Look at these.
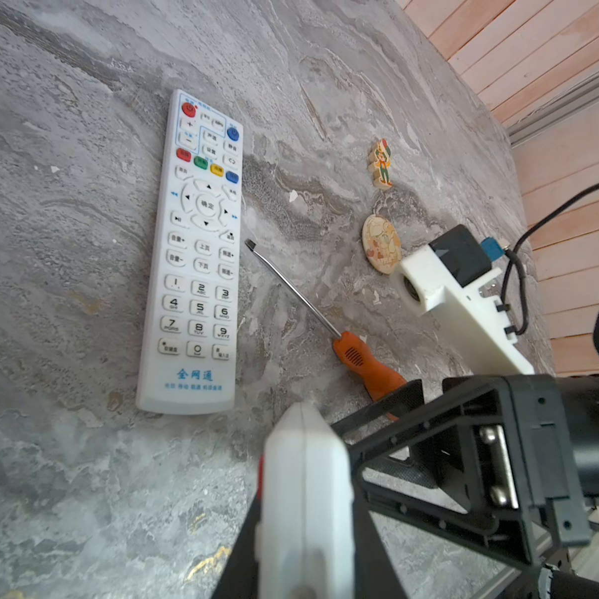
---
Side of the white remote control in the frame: left.
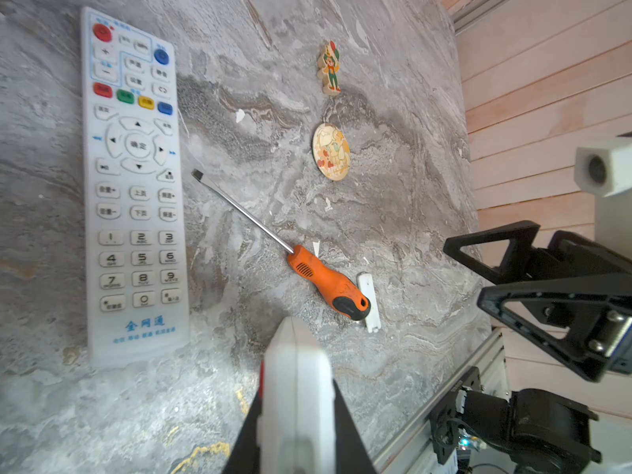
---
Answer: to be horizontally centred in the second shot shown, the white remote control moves right.
